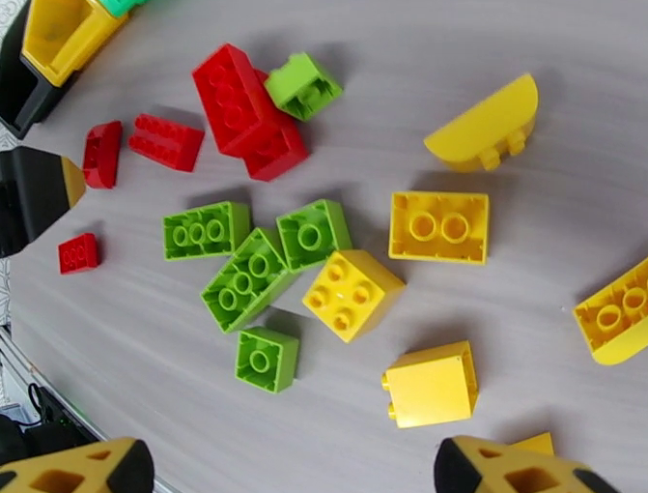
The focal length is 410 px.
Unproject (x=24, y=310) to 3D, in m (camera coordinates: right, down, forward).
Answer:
(-0.417, 0.086, 0.447)

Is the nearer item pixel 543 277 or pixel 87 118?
pixel 543 277

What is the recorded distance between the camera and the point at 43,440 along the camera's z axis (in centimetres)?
33.6

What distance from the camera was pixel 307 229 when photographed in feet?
0.723

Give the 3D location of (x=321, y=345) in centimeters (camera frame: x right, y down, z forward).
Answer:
(-0.2, 5.9, 23.9)

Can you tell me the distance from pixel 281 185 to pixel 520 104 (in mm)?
150

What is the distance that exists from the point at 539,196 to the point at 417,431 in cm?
14.4

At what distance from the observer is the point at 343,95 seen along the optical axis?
23.2cm

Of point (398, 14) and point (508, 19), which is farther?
point (398, 14)

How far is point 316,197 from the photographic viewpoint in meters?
0.240

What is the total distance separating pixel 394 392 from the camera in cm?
18.6

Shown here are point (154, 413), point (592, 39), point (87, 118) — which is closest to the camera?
point (592, 39)

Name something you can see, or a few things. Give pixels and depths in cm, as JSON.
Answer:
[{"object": "yellow bricks", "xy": [438, 227], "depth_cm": 19.0}]

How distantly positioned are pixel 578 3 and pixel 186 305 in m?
0.337

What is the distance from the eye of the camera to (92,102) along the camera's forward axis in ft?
1.181

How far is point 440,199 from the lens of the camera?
0.190m

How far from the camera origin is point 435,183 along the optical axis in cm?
20.9

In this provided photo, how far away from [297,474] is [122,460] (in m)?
0.207
